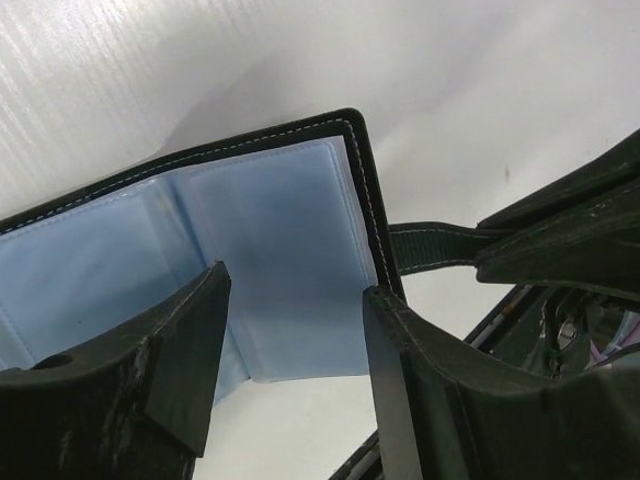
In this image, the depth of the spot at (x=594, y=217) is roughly 11.1 centimetres.
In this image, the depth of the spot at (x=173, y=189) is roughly 14.7 centimetres.
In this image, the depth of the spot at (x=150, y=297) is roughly 15.0 centimetres.
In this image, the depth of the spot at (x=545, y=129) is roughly 29.7 centimetres.
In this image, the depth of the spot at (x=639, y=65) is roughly 36.3 centimetres.
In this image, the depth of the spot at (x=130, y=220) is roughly 14.1 centimetres.
